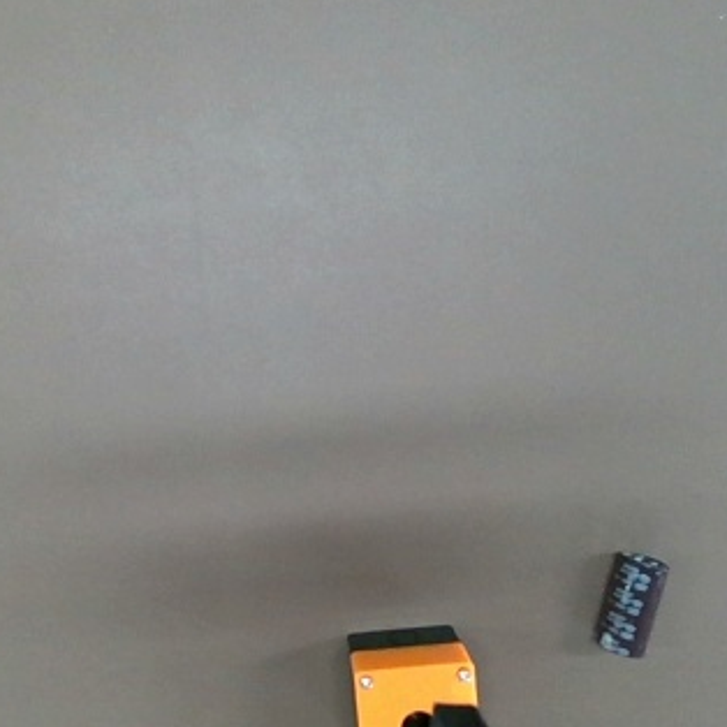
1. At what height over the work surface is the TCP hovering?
42.4 cm
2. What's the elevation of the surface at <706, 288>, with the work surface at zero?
0.0 cm
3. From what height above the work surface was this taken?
57.8 cm
